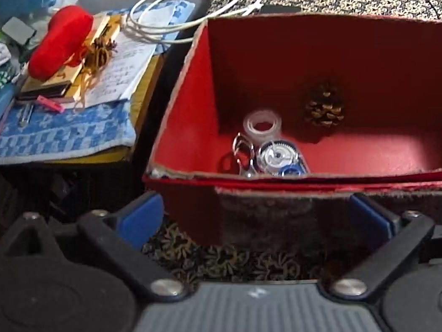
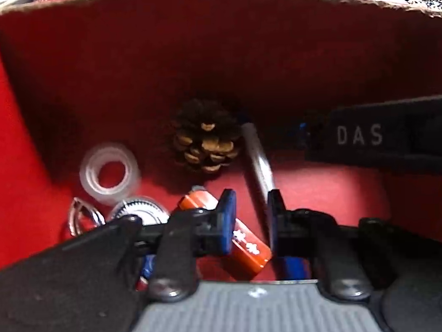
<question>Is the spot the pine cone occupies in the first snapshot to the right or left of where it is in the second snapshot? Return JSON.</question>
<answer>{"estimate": "right"}</answer>
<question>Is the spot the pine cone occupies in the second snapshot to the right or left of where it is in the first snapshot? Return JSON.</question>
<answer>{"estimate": "left"}</answer>
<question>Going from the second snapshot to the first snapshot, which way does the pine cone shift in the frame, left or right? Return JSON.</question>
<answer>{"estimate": "right"}</answer>
